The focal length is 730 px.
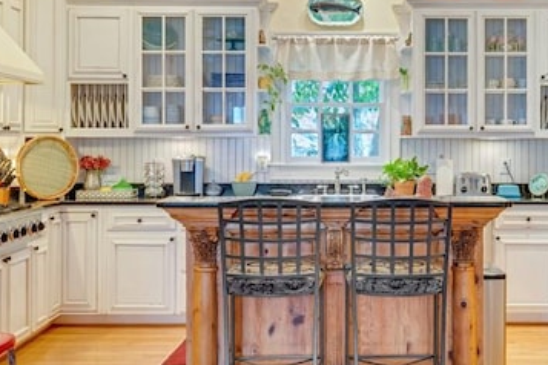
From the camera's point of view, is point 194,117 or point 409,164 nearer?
point 409,164

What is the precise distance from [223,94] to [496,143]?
241 cm

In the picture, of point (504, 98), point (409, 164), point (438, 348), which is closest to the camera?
point (438, 348)

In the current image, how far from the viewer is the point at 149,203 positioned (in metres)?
5.94

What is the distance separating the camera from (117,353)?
5.29 metres

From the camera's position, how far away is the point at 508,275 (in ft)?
18.8

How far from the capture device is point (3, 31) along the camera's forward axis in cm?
528

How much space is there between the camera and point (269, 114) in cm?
647

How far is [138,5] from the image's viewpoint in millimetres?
6169

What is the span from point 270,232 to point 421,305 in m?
0.92

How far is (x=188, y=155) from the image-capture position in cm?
652

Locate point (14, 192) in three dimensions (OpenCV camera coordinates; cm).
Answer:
(-195, 7, 585)

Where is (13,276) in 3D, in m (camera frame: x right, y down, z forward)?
(-1.69, 0.61, 5.08)

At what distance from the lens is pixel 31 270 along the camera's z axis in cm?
539

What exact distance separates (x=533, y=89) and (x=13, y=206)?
409cm

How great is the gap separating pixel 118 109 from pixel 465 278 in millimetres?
3511

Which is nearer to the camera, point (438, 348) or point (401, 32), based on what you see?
point (438, 348)

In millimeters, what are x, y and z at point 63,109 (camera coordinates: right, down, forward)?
(-1698, -600, 6190)

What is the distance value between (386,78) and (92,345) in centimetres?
319

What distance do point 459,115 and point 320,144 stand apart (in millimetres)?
1289

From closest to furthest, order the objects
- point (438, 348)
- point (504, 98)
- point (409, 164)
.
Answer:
point (438, 348)
point (409, 164)
point (504, 98)

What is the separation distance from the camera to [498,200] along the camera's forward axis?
149 inches
